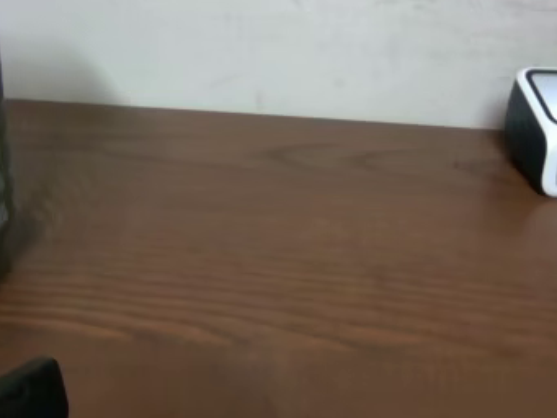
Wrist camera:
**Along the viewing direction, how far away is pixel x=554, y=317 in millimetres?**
About 344 millimeters from the camera.

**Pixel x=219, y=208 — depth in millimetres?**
Its depth is about 446 millimeters.

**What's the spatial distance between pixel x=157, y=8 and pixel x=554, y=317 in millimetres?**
Around 462 millimeters, point to point.

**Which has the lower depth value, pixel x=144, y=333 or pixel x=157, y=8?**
Pixel x=144, y=333 is closest.

